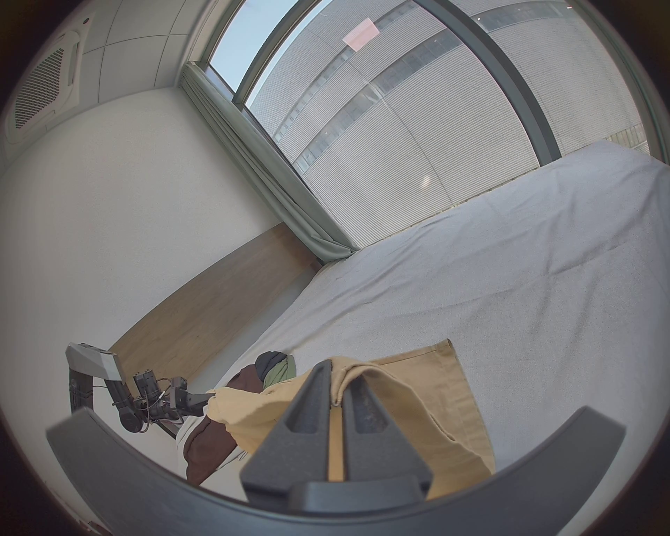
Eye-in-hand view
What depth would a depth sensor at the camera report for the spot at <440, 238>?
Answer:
About 24.2 inches.
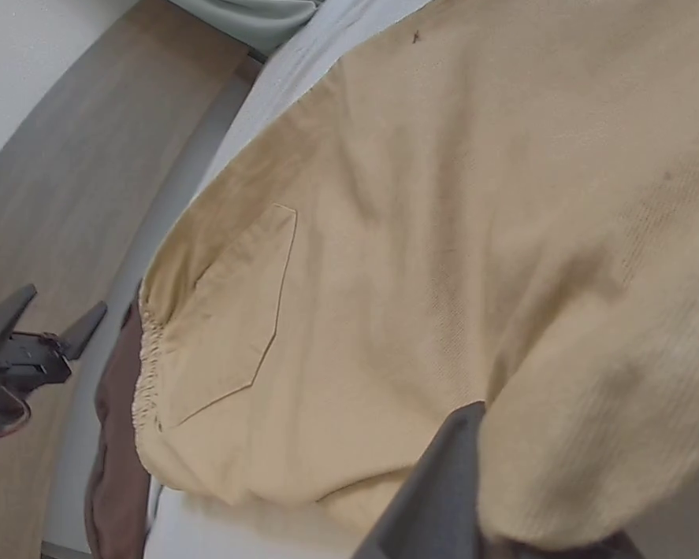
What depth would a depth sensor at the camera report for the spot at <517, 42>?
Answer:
About 5.2 inches.
